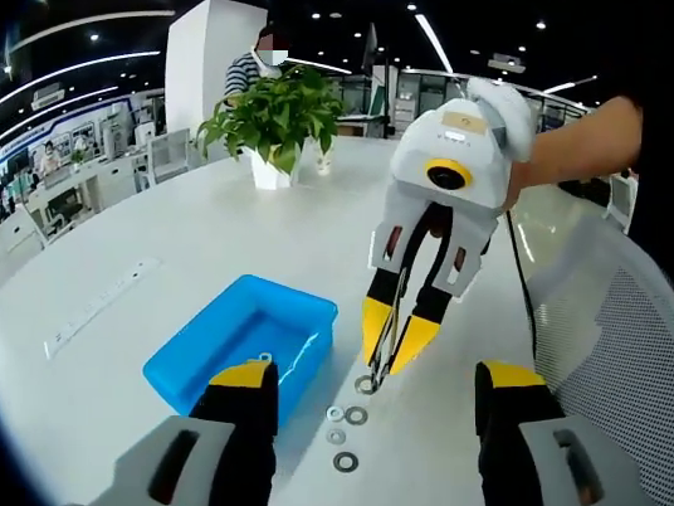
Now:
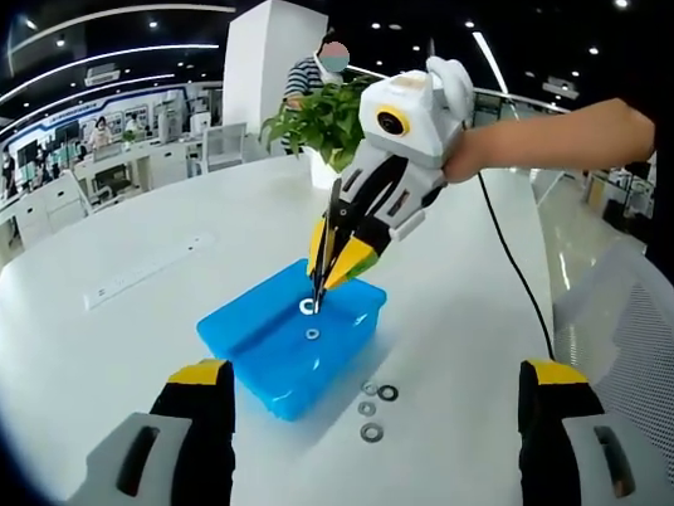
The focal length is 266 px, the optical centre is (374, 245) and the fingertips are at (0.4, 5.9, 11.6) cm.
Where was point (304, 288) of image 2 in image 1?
[251, 309]
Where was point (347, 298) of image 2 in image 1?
[297, 315]
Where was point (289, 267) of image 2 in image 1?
[232, 285]
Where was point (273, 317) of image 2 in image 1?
[222, 345]
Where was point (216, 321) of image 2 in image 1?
[163, 360]
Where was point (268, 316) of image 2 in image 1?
[217, 344]
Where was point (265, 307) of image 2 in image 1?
[211, 336]
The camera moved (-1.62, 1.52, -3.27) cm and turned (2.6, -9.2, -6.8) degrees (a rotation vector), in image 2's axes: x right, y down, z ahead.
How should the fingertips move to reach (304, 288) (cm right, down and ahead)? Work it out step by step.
Match in image 1: (251, 309)
Lens distortion: noticeable, but triangulation still works here
Without the rotation = (251, 309) rotated by (-2.6, 9.2, 6.8) degrees = (292, 306)
Disparity in y = 306 - 288 = 18 px
Pixels from centre = 306 - 245 = 61 px
Depth = (focal length * move down - pixels from centre * move ahead) / disparity = (266 * 1.52 - 61 * (-3.27)) / 18 = (404.32 - (-199.47)) / 18 = 603.79 / 18 = 33.5 cm
Right of the camera ≈ -9.0 cm
Down from the camera ≈ 5.7 cm
Offset = (right, down, depth) - fingertips = (-9.0, 5.7, 33.5) - (0.4, 5.9, 11.6) = (-9.4, -0.2, 21.9) cm
Between the fingers? no
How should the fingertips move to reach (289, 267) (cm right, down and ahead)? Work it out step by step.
Match in image 1: (232, 285)
Lens distortion: too large to triangulate
Depth by eye ≈ 30.2 cm
Right of the camera ≈ -10.0 cm
Down from the camera ≈ 2.6 cm
Offset = (right, down, depth) - fingertips = (-10.0, 2.6, 30.2) - (0.4, 5.9, 11.6) = (-10.4, -3.3, 18.6) cm
Between the fingers? no
